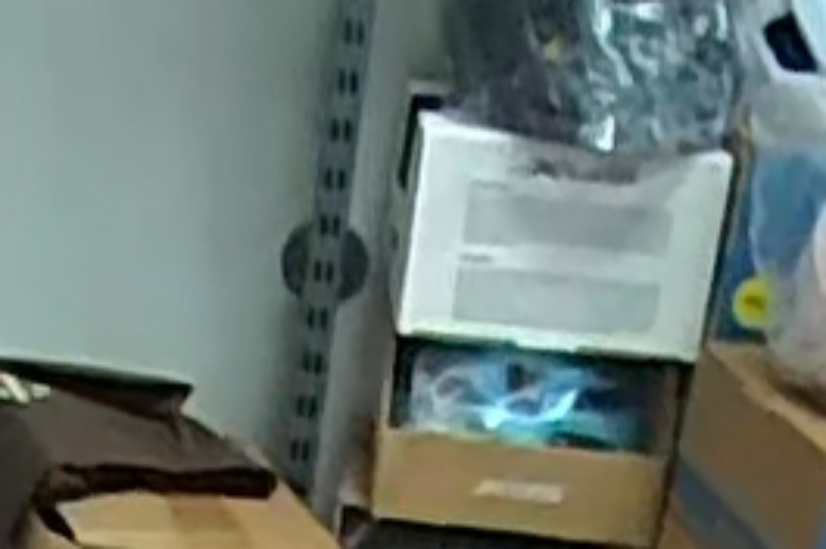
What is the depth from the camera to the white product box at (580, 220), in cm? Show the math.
Edges: (392, 213), (717, 262)
Physical span parallel to the image plane ≈ 23.5 cm
Span in pixels = √((717 - 392)² + (262 - 213)²) = 329 px
Focal length ≈ 1950 px
Depth = focal length · physical span / span in pixels = 1950 · 23.5 / 329 = 139.3 cm
